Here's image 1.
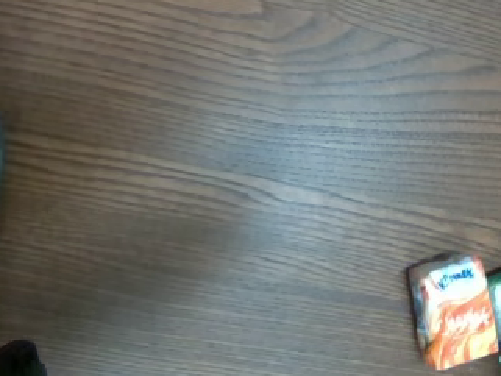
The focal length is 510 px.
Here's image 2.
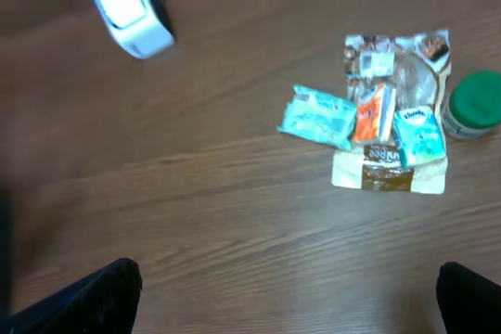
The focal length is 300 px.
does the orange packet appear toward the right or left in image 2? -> right
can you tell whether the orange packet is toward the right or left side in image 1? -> right
